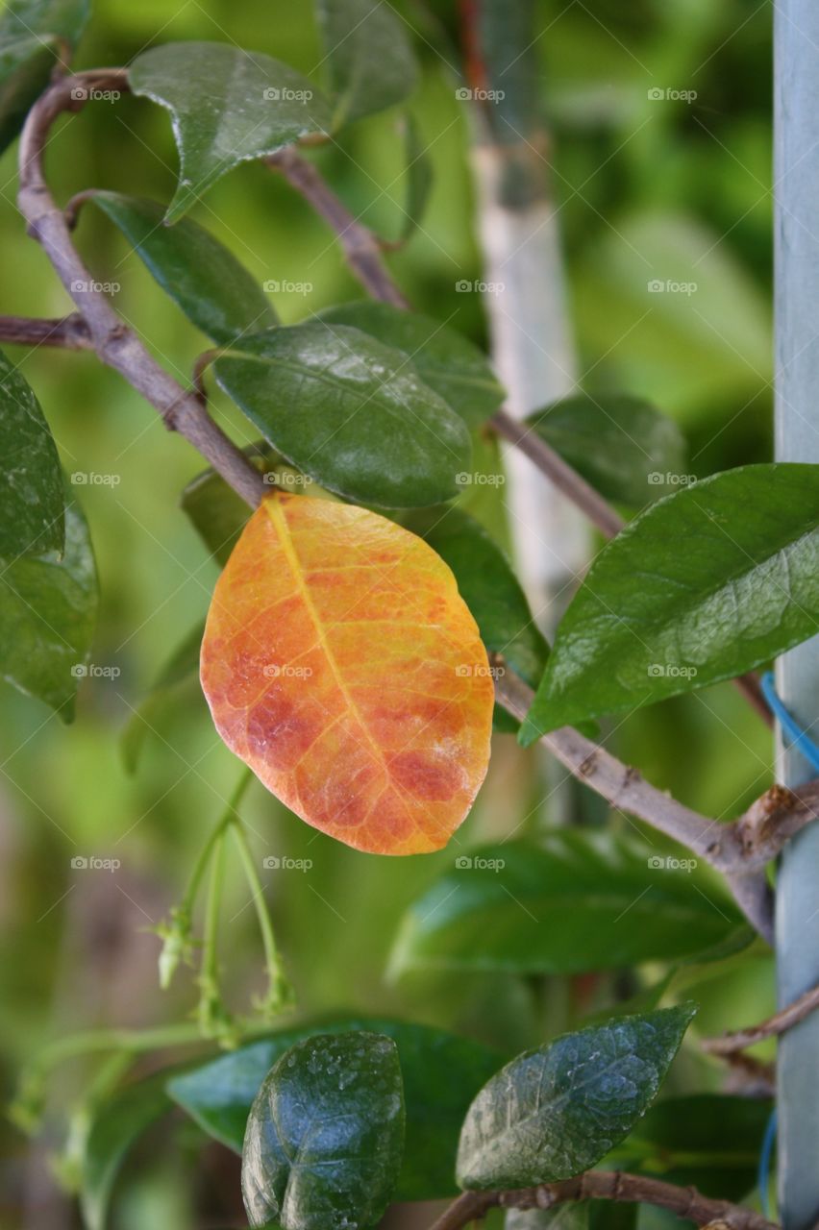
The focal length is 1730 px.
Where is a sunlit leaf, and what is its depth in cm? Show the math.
Pixel: (349, 676)
Opposite edges: (268, 499), (428, 848)
Size in pixels = sqrt((428 - 268)**2 + (848 - 499)**2) = 384 px
Physical size ~ 4.8 cm
Depth = focal length * physical size / size in pixels = 1730 * 4.8 / 384 = 21.6 cm
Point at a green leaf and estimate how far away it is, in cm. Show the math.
Pixel: (559, 910)
Opposite edges: (402, 921), (727, 900)
Size in pixels = sqrt((727 - 402)**2 + (921 - 900)**2) = 326 px
Physical size ~ 6.4 cm
Depth = focal length * physical size / size in pixels = 1730 * 6.4 / 326 = 34.0 cm
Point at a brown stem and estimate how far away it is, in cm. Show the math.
Pixel: (96, 302)
Opposite edges: (30, 113), (251, 504)
Size in pixels = sqrt((251 - 30)**2 + (504 - 113)**2) = 449 px
Physical size ~ 5.9 cm
Depth = focal length * physical size / size in pixels = 1730 * 5.9 / 449 = 22.7 cm
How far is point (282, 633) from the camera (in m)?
0.220
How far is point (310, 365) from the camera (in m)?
0.233
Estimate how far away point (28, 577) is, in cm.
24.7
